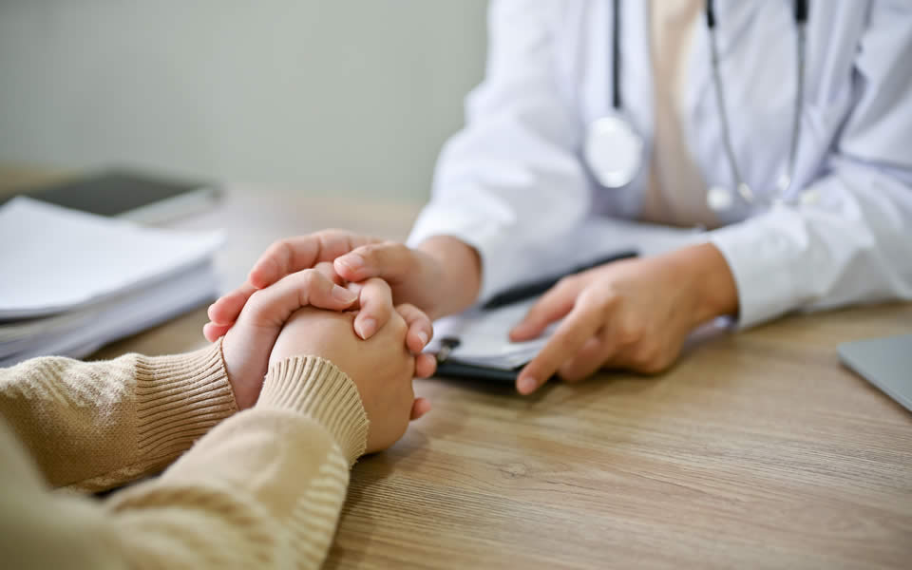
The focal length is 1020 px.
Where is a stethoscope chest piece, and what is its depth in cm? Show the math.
Position in the image: (613, 151)
Edges: (607, 115), (619, 187)
Size in pixels = √((619 − 607)² + (187 − 115)²) = 73 px
Actual size ≈ 6.6 cm
Distance from the camera = focal length × actual size ÷ size in pixels = 1020 × 6.6 ÷ 73 = 92.2 cm
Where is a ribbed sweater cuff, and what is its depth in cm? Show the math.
Position in the image: (180, 399)
Edges: (140, 452), (220, 340)
Size in pixels = √((220 − 140)² + (452 − 340)²) = 138 px
Actual size ≈ 8.3 cm
Distance from the camera = focal length × actual size ÷ size in pixels = 1020 × 8.3 ÷ 138 = 61.3 cm
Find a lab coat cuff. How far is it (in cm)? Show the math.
Position in the image: (759, 268)
Edges: (747, 220), (771, 318)
Size in pixels = √((771 − 747)² + (318 − 220)²) = 101 px
Actual size ≈ 7.7 cm
Distance from the camera = focal length × actual size ÷ size in pixels = 1020 × 7.7 ÷ 101 = 77.8 cm
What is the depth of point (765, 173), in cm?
88.7
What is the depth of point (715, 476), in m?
0.60
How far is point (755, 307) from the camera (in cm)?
77.0
